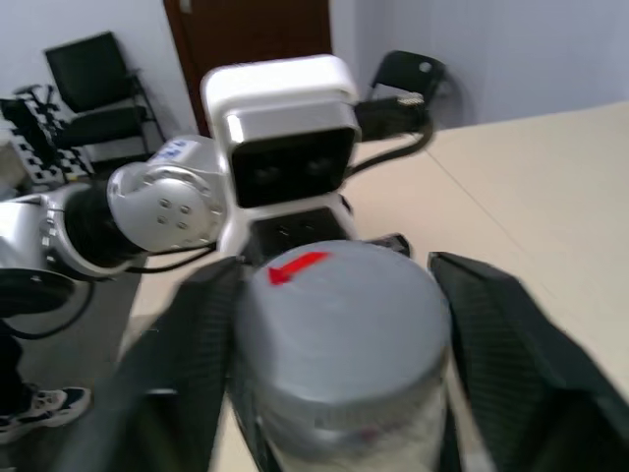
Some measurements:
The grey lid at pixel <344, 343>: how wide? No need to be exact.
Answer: approx. 4 centimeters
